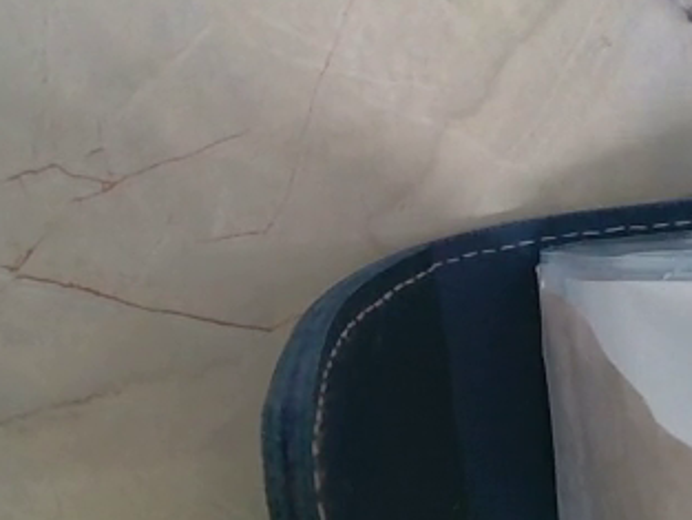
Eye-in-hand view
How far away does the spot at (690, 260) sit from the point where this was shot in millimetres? ~104mm
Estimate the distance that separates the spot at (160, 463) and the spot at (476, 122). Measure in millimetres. ~59mm
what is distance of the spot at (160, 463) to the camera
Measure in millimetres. ~105mm
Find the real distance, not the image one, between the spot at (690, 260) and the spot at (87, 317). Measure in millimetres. ~71mm
